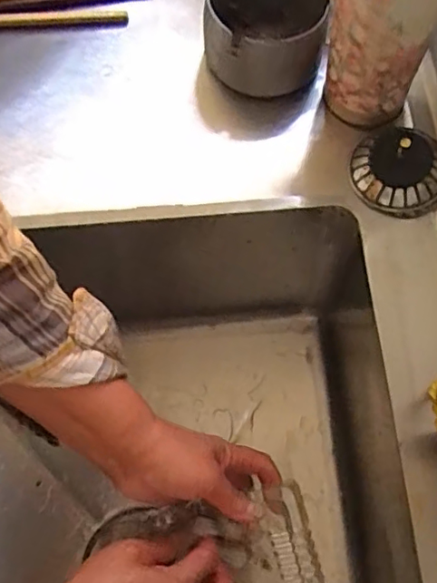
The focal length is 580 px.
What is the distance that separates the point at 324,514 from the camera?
1.725ft

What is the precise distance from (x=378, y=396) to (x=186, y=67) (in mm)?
356

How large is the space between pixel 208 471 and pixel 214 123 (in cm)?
29.1

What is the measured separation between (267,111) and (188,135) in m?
0.071

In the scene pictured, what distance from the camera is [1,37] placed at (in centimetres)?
52.5

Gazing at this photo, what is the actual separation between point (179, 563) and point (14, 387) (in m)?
0.173

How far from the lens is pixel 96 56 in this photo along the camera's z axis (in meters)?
0.512

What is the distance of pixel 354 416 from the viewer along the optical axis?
585 millimetres

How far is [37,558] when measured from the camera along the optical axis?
524 mm

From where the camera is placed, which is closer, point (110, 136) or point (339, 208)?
point (339, 208)

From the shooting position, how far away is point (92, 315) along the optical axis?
1.324 ft

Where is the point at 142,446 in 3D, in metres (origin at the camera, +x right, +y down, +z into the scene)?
(-0.052, 0.112, 0.399)

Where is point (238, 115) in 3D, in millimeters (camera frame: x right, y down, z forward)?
(19, -143, 507)

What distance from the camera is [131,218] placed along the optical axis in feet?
1.478

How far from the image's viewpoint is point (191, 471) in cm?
40.4

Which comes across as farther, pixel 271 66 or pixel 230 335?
pixel 230 335

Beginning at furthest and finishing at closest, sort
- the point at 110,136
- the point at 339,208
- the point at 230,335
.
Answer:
1. the point at 230,335
2. the point at 110,136
3. the point at 339,208

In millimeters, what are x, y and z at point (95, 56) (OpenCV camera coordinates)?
(-99, -189, 512)

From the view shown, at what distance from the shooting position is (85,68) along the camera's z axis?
0.511 metres

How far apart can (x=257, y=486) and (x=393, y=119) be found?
318 millimetres

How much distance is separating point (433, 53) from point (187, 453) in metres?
0.372

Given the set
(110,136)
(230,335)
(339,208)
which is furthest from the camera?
(230,335)

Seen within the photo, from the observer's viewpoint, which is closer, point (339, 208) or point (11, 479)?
point (339, 208)
